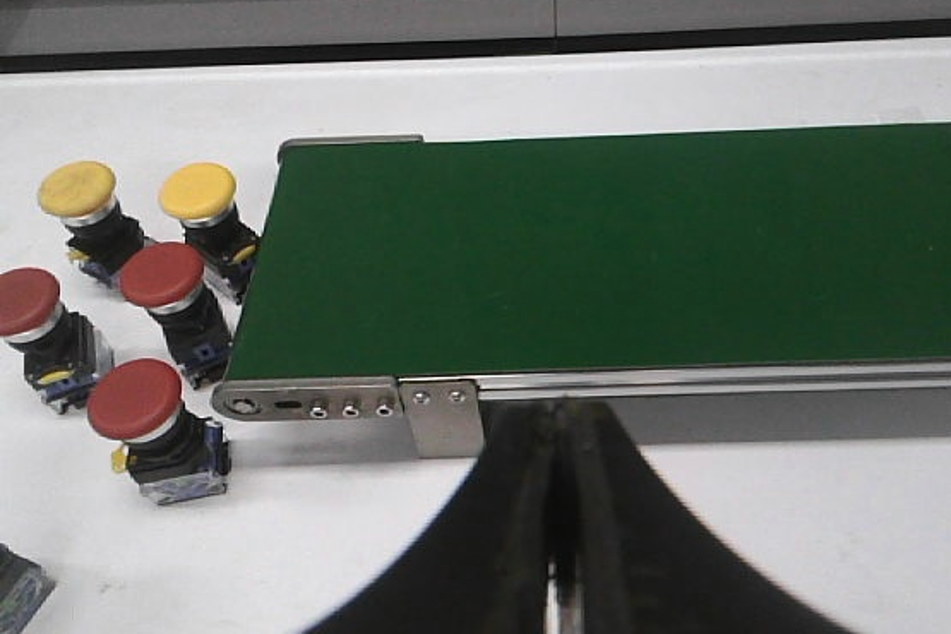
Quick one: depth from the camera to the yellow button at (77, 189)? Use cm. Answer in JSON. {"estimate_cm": 43.5}
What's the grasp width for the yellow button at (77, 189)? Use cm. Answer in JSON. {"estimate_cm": 3.6}
